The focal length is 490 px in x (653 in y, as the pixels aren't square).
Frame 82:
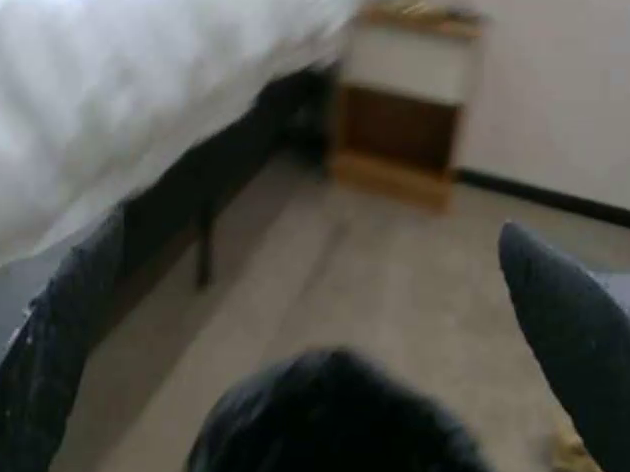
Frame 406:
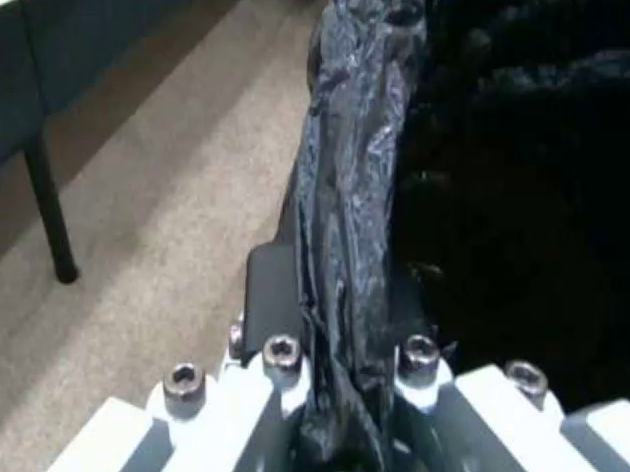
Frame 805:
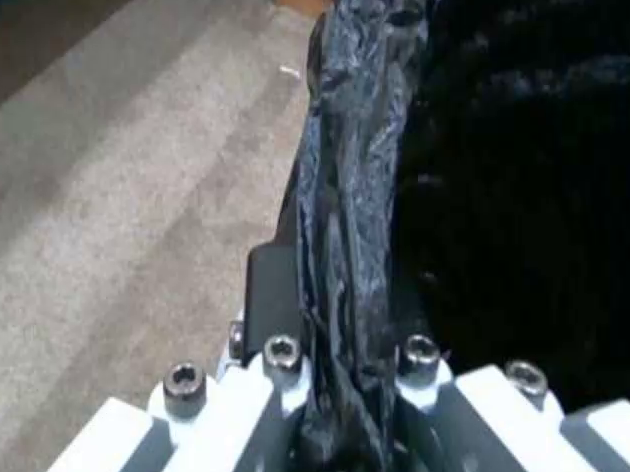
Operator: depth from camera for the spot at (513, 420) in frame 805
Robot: 7.8 centimetres
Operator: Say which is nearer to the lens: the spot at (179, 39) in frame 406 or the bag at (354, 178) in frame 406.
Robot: the bag at (354, 178) in frame 406
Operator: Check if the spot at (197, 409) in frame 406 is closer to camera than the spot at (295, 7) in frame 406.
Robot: yes
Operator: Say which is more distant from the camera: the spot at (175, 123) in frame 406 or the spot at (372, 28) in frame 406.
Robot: the spot at (175, 123) in frame 406
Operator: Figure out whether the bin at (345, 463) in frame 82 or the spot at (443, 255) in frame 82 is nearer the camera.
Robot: the bin at (345, 463) in frame 82
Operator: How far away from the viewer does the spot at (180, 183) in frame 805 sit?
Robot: 67.5 centimetres
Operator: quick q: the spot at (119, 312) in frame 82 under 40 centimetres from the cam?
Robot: no
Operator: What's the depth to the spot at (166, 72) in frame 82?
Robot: 62.8 centimetres
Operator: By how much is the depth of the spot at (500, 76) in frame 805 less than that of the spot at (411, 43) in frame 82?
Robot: 130.8 centimetres
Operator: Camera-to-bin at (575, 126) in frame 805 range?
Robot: 20.9 centimetres
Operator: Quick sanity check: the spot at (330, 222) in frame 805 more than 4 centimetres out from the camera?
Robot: yes
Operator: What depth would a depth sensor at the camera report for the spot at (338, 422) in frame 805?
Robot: 9.1 centimetres
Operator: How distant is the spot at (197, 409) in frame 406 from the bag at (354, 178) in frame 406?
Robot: 4.6 centimetres
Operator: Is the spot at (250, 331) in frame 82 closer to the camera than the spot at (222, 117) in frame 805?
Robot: no
